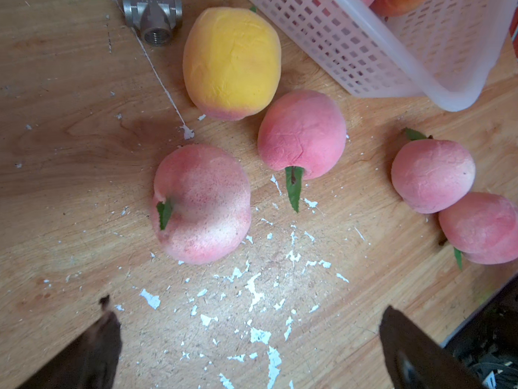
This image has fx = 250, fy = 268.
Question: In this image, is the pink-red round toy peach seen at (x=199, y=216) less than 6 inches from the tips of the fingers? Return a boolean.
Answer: true

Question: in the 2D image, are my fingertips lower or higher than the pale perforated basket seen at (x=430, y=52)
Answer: lower

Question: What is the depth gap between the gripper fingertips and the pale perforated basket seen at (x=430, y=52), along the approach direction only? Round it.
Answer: 8 inches

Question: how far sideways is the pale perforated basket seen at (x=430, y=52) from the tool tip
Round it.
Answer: right 7 inches

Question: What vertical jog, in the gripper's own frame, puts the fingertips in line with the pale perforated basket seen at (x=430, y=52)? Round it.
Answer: up 3 inches

